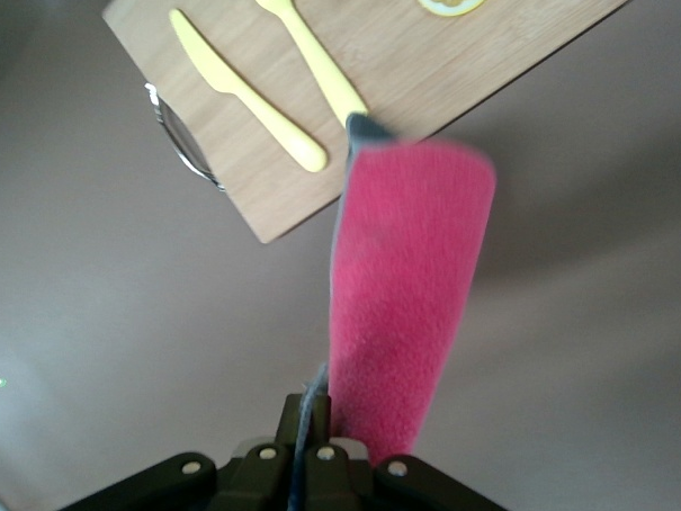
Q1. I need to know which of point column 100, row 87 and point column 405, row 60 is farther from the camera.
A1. point column 100, row 87

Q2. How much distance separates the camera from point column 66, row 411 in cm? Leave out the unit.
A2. 57

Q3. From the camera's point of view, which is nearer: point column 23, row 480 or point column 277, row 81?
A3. point column 277, row 81

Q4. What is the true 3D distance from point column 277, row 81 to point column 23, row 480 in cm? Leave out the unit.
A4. 71

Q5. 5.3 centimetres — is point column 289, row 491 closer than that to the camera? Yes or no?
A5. No.

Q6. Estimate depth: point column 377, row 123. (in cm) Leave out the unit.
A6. 34

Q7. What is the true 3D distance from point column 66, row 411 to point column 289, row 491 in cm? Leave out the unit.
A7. 59

